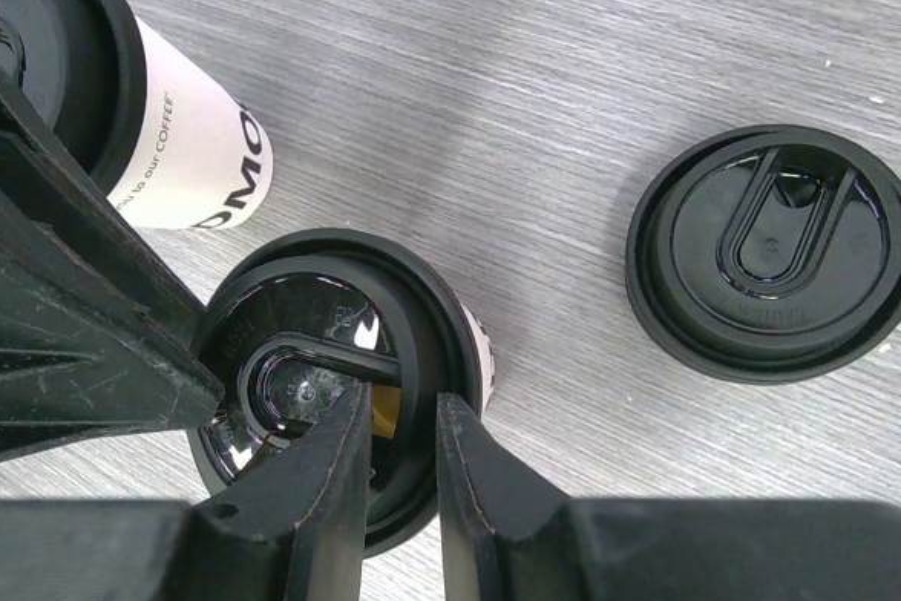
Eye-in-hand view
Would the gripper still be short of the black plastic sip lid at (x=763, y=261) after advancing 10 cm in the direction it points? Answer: no
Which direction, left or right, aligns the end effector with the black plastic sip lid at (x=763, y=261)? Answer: right
